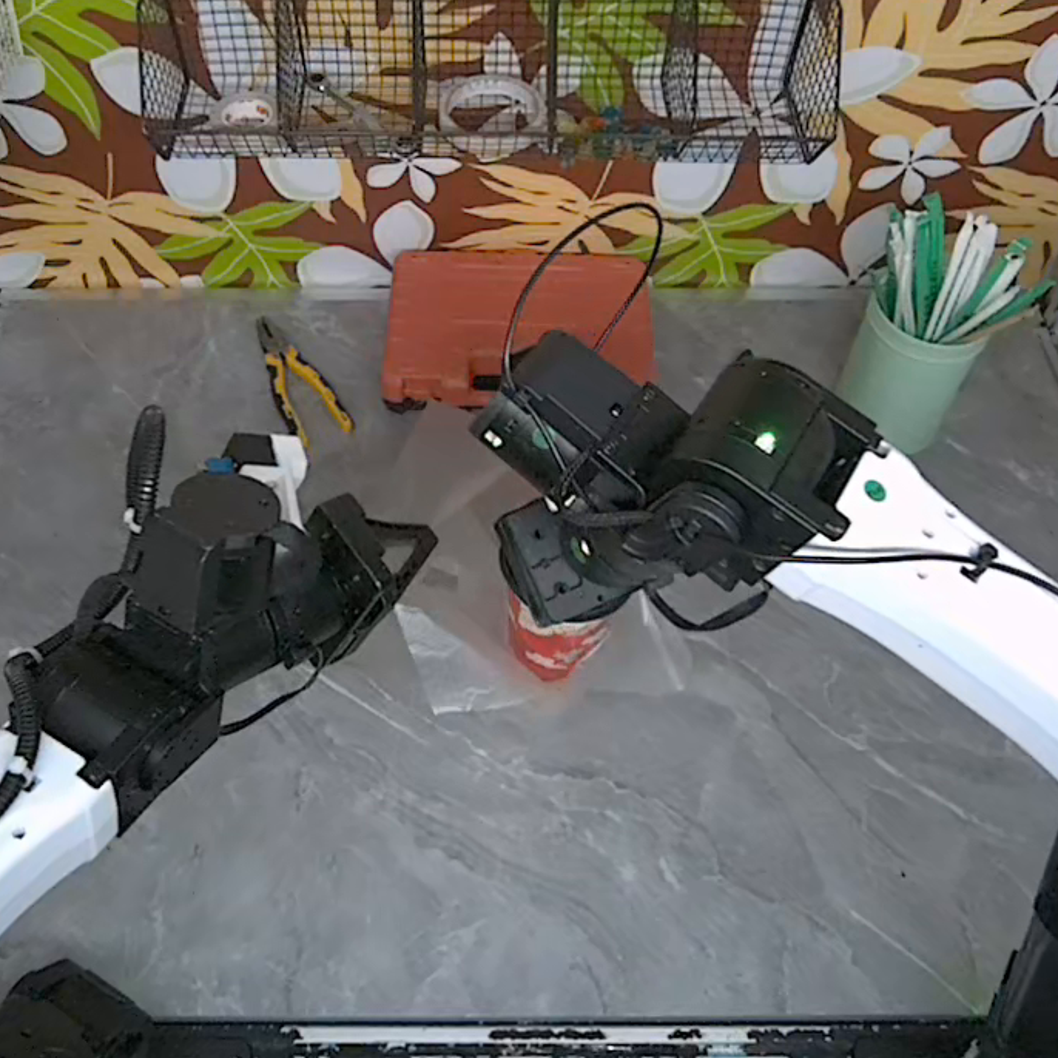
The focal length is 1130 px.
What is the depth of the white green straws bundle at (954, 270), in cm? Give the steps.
Opposite edges: (884, 270), (1024, 270)
Physical size ≈ 12.1 cm
Size in pixels = 1024 - 884 = 140 px
Depth = focal length × physical size / size in pixels = 1130 × 12.1 / 140 = 97.7 cm
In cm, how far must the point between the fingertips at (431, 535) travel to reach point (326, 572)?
11.2
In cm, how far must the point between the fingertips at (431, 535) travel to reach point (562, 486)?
24.7
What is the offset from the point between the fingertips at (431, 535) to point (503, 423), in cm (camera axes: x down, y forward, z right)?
-7.8, -23.5, 3.9
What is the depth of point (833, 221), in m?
1.20
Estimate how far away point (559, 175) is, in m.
1.15
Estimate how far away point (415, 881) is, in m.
0.85
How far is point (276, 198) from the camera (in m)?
1.18
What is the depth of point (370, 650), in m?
0.71
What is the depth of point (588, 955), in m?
0.81
